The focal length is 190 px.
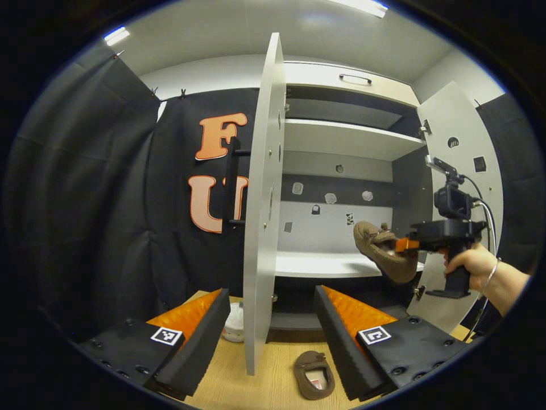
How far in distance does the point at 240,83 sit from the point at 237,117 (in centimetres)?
32.7

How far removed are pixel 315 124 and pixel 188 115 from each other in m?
0.850

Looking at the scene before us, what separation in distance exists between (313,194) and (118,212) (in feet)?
3.036

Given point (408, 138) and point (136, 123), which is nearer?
point (408, 138)

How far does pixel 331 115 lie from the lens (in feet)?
2.139

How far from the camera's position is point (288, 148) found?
2.340ft

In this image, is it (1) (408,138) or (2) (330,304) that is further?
(1) (408,138)

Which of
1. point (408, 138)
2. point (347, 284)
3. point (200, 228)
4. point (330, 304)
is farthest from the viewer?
point (200, 228)

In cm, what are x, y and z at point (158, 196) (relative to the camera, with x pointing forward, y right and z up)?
(85.8, -62.4, 5.8)

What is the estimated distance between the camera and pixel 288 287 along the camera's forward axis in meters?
0.668

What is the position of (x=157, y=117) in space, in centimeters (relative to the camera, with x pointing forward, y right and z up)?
(84.3, -71.8, 62.9)

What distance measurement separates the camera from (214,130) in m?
0.897

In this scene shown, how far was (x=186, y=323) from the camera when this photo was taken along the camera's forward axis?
0.081 m

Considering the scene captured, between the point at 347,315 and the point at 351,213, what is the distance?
690 mm

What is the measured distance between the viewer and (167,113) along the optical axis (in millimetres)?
885

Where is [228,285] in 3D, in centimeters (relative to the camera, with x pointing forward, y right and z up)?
(90.9, -24.6, -50.7)

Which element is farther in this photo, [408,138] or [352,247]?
[352,247]

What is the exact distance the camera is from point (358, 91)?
447 millimetres

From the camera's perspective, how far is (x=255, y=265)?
0.212 meters

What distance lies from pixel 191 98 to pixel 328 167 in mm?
980

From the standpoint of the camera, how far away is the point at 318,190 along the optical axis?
730mm

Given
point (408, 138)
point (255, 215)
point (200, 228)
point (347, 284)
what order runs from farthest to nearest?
1. point (200, 228)
2. point (347, 284)
3. point (408, 138)
4. point (255, 215)

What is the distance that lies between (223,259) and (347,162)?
819mm
